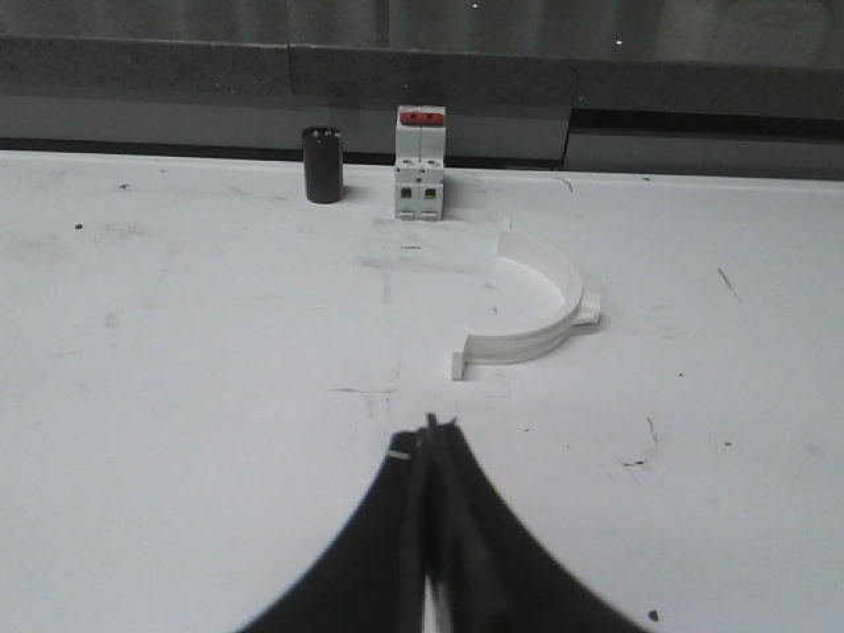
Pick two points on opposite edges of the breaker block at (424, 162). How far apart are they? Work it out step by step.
Physical size ≈ 3.5 cm
Edges: (394, 161), (443, 163)
Size in the image = √((443 − 394)² + (163 − 161)²) = 49 px
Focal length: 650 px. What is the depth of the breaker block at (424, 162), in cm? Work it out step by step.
Depth = focal length × physical size ÷ size in the image = 650 × 3.5 ÷ 49 = 46.4 cm
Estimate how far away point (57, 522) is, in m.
0.27
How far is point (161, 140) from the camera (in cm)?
55.7
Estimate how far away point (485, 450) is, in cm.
30.8
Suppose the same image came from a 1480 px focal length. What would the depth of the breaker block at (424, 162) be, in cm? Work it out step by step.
Depth = focal length × physical size ÷ size in the image = 1480 × 3.5 ÷ 49 = 105.7 cm
